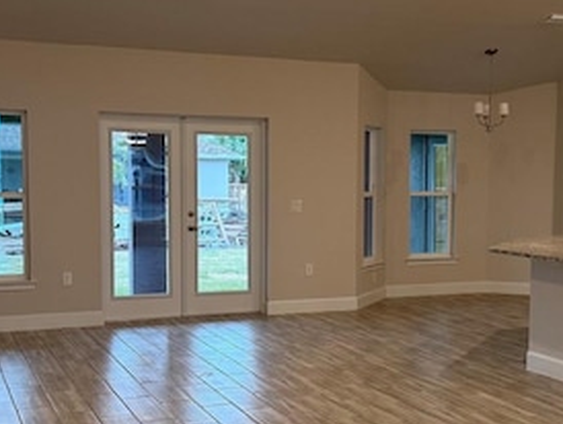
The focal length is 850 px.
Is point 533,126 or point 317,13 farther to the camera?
point 533,126

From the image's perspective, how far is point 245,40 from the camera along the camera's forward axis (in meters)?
7.85

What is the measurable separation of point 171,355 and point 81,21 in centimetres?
287

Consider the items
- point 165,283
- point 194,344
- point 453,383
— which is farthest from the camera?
point 165,283

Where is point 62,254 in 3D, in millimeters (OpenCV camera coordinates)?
(-1951, 386, 7788)

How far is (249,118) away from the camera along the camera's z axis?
331 inches

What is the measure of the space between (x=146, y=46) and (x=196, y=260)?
2084 mm

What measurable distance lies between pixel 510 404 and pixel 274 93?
4.38m

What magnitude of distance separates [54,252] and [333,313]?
9.06 feet

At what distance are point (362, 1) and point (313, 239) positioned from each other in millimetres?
2544

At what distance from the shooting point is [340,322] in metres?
8.07

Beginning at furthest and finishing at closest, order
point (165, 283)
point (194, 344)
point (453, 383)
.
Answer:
point (165, 283)
point (194, 344)
point (453, 383)

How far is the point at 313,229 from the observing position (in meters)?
8.60

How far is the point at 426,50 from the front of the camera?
8414mm

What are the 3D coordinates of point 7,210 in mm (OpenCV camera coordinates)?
(-2403, -1, 7705)

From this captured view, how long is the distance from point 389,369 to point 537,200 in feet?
14.6

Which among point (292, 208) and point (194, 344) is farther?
point (292, 208)

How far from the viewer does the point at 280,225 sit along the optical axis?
8446 mm

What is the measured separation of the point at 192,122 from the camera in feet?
27.2

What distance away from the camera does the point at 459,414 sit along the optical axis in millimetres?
4771

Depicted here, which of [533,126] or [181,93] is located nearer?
[181,93]

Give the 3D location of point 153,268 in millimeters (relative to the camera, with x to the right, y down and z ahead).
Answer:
(-1232, 553, 8316)

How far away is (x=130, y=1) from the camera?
22.7ft
